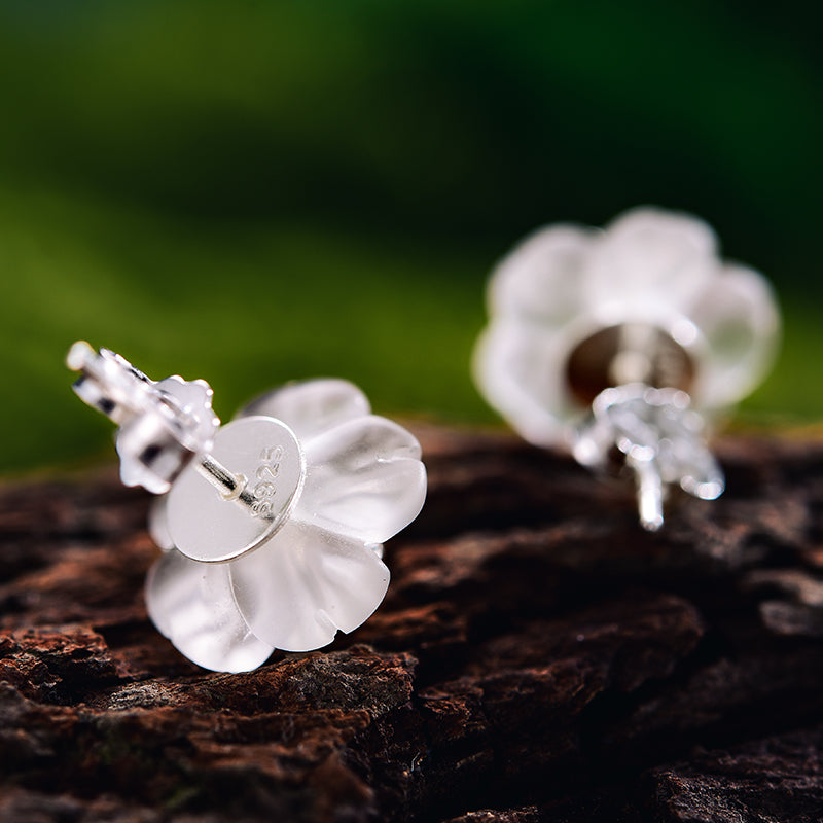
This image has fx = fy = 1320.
### Camera distance of the frosted crystal flower at [624, 337]? Answer in mm. Answer in JSON.
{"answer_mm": 64}

### depth from camera for the round silver disc
Answer in mm. Answer in JSON.
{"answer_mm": 46}

### What's the camera depth reading for the flower petal at [308, 585]? Answer in mm. Answer in JSON.
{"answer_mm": 46}

### Find the depth of the white flower earring at [258, 506]. Answer in mm. Answer in JSON.
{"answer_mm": 46}

